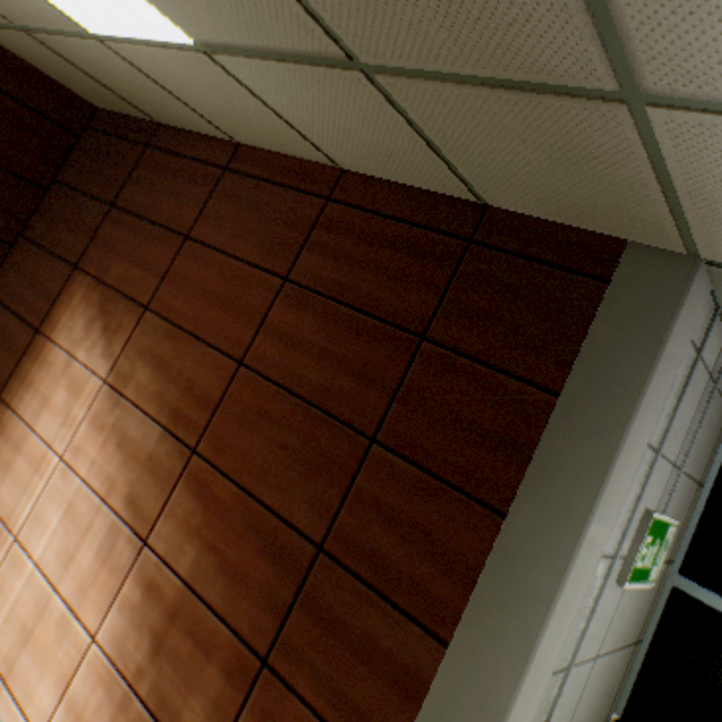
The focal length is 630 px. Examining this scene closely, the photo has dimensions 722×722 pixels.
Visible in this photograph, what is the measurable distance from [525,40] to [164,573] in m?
2.96

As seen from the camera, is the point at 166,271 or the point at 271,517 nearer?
the point at 271,517

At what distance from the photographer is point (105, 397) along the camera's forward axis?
4.14m

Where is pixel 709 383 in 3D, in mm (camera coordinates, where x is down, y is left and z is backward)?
(117, -1779, -2996)

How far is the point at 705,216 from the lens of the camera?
1.83m

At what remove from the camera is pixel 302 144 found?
3.42m

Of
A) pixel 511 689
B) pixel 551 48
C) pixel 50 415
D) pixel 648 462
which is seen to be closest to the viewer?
pixel 551 48

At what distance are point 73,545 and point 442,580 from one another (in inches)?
90.5

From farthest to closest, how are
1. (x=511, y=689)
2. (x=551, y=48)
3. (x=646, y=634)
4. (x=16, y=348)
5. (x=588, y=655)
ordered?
(x=16, y=348) → (x=646, y=634) → (x=588, y=655) → (x=511, y=689) → (x=551, y=48)

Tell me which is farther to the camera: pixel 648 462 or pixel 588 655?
pixel 588 655

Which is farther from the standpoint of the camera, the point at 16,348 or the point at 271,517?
the point at 16,348

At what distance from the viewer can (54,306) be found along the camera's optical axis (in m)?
4.82

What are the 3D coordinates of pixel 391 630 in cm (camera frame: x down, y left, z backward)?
(102, -14, -257)

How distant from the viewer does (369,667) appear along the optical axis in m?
2.59

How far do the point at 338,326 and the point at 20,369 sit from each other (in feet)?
8.87

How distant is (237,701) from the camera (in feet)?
9.58

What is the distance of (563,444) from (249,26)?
1.90m

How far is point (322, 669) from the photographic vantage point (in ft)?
8.90

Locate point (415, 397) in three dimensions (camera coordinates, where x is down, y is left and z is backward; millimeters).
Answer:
(149, -256, -2804)

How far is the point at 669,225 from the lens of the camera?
204 cm

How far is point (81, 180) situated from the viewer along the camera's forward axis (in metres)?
5.22

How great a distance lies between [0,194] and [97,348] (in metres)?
1.86

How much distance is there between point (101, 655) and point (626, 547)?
257 cm
